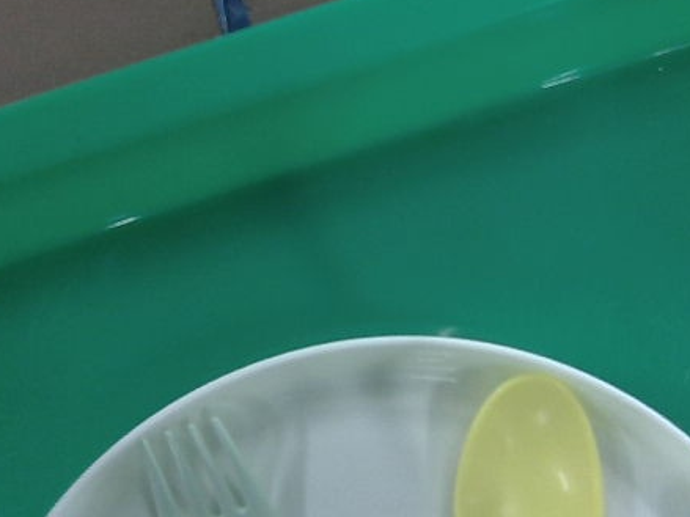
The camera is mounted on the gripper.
Question: What's the camera depth reading for pixel (547, 332) in inches? Digits only.
Answer: 6.8

Question: How far does the camera sit from pixel (591, 30) in inches? Digits only.
Answer: 6.3

Question: Let me know the depth of pixel (54, 492). Use inches. Digits only.
Answer: 7.1

Question: Pixel (54, 492) is how far from pixel (49, 25) in inches? Digits only.
Answer: 4.5

Question: depth from camera for pixel (49, 25)
Use inches. Digits only.
Answer: 7.4

